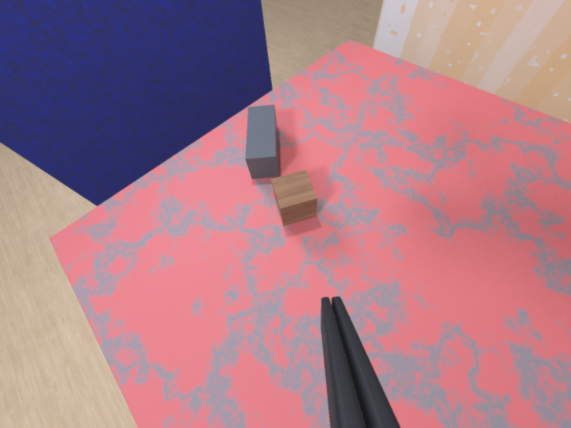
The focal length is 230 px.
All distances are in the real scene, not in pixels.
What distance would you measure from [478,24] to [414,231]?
460mm

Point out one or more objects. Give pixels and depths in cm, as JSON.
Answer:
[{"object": "cube", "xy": [295, 197], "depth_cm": 26.7}, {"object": "block", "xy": [262, 142], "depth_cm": 31.4}]

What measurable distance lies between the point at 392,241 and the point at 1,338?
1780 millimetres

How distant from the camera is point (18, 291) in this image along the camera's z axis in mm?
1218

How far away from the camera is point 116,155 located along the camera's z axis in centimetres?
60.2

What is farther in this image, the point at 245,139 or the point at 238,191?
the point at 245,139

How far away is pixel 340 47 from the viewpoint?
492 mm

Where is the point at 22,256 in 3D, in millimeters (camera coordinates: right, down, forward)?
(-1478, 239, 1317)

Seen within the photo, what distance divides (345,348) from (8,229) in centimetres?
216.2

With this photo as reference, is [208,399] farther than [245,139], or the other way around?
[245,139]

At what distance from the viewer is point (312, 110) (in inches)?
15.83

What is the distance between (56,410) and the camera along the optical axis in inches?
37.66

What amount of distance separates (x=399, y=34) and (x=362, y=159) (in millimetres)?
424

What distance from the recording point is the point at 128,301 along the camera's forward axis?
0.877 feet

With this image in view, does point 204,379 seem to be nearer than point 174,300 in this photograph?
Yes

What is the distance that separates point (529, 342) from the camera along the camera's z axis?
0.220m

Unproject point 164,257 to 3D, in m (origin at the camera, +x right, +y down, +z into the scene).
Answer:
(-0.150, 0.054, 0.290)

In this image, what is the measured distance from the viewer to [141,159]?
0.654 meters
